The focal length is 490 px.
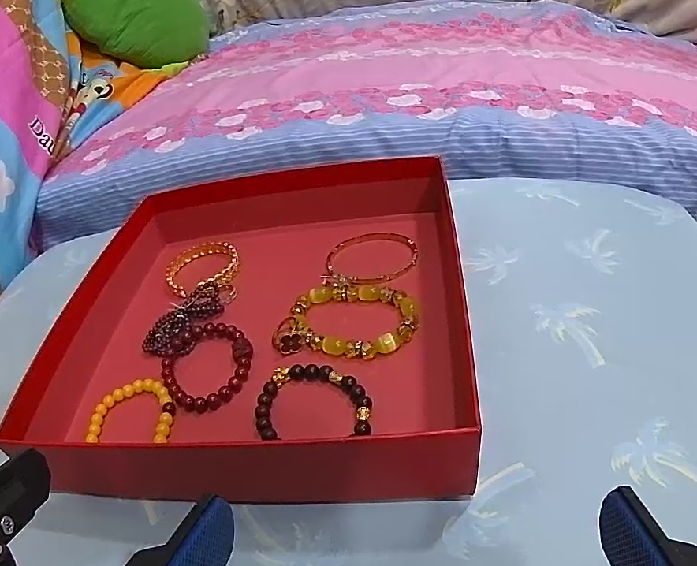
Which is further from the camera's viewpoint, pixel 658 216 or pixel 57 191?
pixel 57 191

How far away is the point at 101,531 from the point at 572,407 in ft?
0.805

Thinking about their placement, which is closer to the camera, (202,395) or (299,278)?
(202,395)

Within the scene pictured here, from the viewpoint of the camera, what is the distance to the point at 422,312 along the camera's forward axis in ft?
0.928

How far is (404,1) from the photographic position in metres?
1.038

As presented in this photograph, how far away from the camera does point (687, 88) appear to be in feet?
1.837

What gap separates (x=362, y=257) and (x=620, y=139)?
283mm

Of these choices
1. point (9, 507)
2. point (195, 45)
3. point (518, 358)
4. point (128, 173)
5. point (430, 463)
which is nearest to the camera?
point (9, 507)

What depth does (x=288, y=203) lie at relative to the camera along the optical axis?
1.232 feet

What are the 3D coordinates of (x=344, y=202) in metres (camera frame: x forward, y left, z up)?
(0.372, 0.004, 0.062)

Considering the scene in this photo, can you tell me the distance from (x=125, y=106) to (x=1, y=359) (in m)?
0.520

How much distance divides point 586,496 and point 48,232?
0.610 m

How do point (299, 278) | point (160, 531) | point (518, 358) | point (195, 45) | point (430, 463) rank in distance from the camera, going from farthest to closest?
1. point (195, 45)
2. point (299, 278)
3. point (518, 358)
4. point (160, 531)
5. point (430, 463)

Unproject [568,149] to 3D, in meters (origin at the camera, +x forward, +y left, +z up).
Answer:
(0.412, -0.198, 0.132)

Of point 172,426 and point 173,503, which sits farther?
point 172,426

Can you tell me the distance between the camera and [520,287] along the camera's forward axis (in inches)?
11.35

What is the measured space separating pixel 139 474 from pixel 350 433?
10.2 cm

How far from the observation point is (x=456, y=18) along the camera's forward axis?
0.912 meters

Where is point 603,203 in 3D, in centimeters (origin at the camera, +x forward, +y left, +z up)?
(35.9, -20.4, 7.2)

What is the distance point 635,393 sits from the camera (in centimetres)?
21.2

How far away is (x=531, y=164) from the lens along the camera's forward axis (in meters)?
0.425

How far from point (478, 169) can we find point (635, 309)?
0.223 metres

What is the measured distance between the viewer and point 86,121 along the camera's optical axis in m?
0.640
